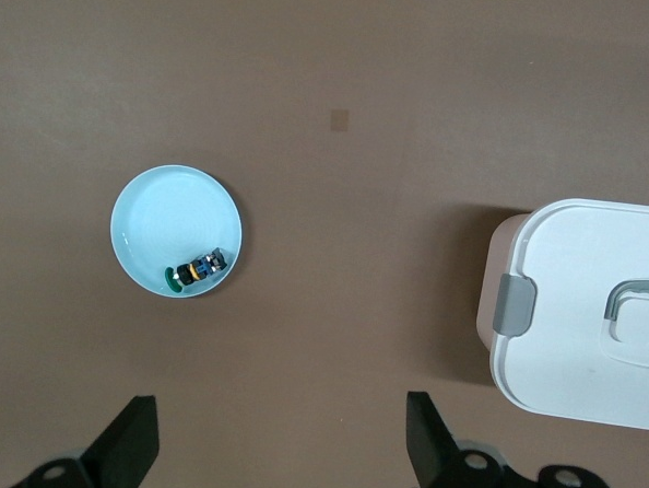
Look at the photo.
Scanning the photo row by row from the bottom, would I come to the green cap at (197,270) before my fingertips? no
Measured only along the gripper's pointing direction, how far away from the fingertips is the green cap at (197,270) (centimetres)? 40.8 centimetres
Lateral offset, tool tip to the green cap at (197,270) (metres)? left by 0.145 metres
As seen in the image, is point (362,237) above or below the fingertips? above
